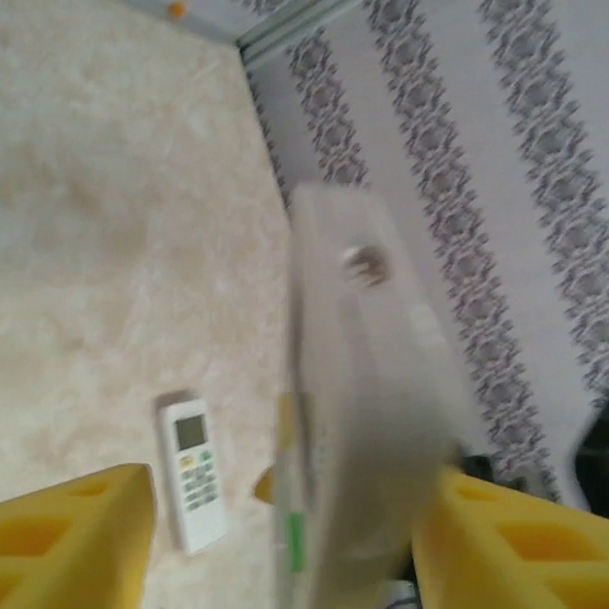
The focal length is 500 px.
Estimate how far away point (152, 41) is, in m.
0.565
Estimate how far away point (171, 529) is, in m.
0.434
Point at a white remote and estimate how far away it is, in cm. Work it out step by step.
Position in the image: (192, 463)
Edges: (181, 403), (206, 545)
Size in pixels = √((206 − 181)² + (545 − 403)²) = 144 px
Real size ≈ 12.8 cm
Distance = focal length × real size ÷ size in pixels = 500 × 12.8 ÷ 144 = 44.4 cm
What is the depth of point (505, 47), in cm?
60.3
